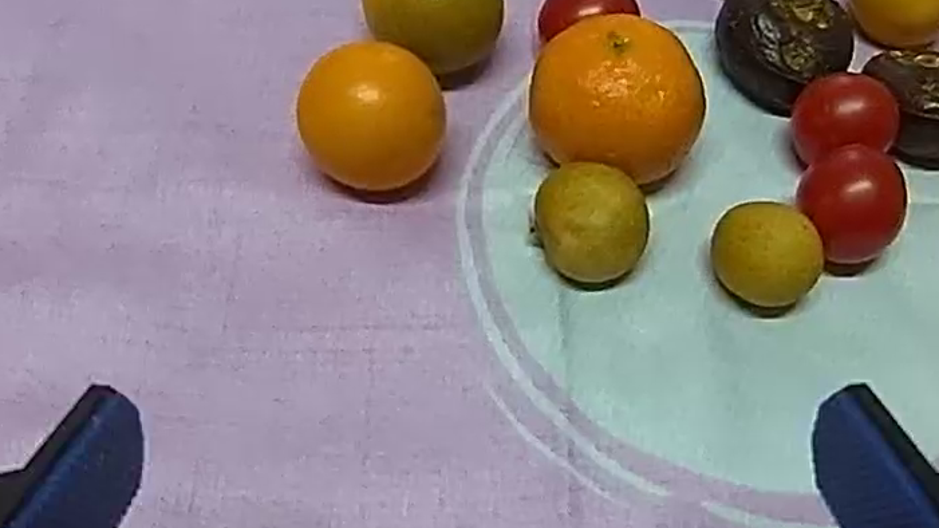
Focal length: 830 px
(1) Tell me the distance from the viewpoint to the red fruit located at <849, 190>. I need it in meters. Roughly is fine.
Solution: 0.19 m
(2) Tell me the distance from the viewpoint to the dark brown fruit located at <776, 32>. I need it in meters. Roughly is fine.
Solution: 0.23 m
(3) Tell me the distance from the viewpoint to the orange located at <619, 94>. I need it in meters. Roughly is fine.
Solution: 0.20 m
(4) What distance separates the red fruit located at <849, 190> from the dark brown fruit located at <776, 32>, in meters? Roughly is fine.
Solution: 0.06 m
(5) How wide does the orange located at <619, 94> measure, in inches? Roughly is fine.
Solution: 2 in
